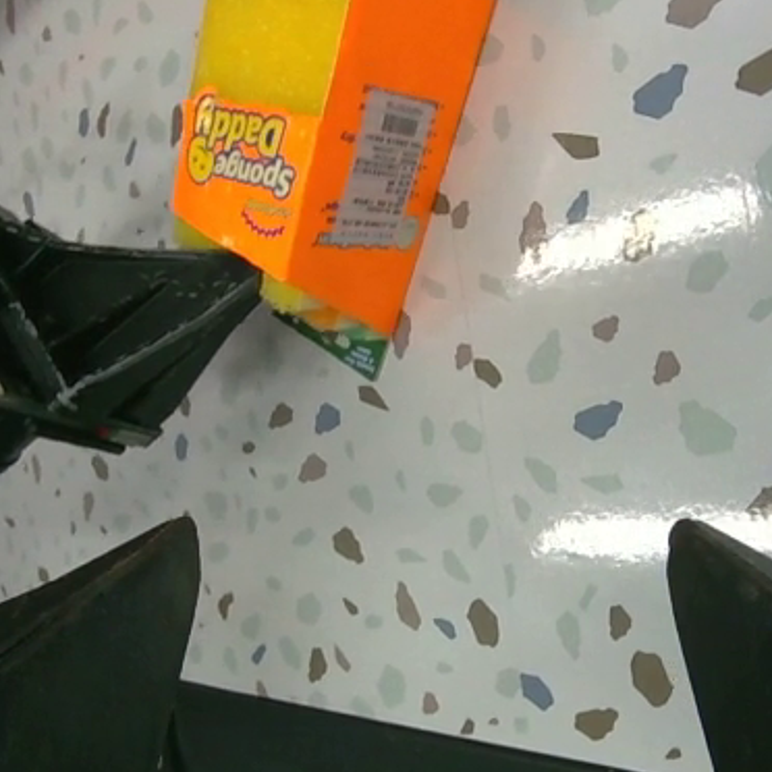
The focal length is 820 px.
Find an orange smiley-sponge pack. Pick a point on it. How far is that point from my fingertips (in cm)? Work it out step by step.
Where the fingertips would meet: pixel (432, 542), depth ≈ 14.9 cm
Orange smiley-sponge pack: pixel (343, 38), depth ≈ 23.9 cm
Forward = object depth - fingertip depth = 23.9 - 14.9 = 9.0 cm
Right of the fingertips ≈ -2.7 cm
Down from the fingertips ≈ -13.7 cm
Total distance = sqrt(forward^2 + right^2 + down^2) = sqrt(9.0^2 + (-2.7)^2 + (-13.7)^2) = 16.6 cm
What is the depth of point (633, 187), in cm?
25.2
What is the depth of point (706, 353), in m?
0.245
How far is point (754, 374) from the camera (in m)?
0.236
